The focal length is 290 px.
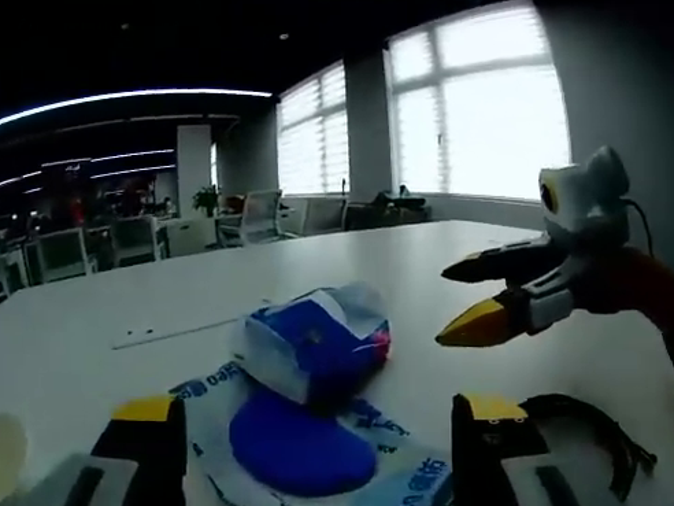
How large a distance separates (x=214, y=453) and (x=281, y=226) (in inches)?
111.93

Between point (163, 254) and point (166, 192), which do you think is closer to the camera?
point (163, 254)

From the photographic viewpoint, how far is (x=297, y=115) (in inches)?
151.77

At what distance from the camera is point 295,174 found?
3.996m

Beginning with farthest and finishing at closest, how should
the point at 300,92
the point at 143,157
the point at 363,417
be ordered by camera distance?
the point at 143,157
the point at 300,92
the point at 363,417

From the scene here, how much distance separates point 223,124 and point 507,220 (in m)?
5.201

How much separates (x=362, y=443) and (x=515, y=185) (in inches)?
86.37

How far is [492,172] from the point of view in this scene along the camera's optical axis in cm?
195.1

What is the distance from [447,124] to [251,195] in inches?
71.62

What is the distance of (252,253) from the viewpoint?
887 millimetres

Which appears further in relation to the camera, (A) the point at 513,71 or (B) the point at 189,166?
(B) the point at 189,166

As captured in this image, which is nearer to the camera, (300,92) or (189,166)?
(300,92)

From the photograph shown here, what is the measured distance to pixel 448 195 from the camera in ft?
7.352

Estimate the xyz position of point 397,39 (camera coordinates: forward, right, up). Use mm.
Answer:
(2386, 661, 2249)

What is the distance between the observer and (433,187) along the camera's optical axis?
240.8 centimetres

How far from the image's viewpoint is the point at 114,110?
3.060 metres

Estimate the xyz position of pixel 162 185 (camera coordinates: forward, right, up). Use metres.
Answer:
(4.628, -3.259, 1.295)

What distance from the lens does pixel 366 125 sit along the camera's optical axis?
9.226 feet

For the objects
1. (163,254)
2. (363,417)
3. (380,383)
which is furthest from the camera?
(163,254)

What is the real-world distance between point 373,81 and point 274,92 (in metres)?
1.984

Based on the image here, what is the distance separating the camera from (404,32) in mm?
2291

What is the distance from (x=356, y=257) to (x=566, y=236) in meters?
0.630

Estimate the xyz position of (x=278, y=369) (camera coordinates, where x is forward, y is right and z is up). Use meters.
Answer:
(0.203, -0.043, -0.087)
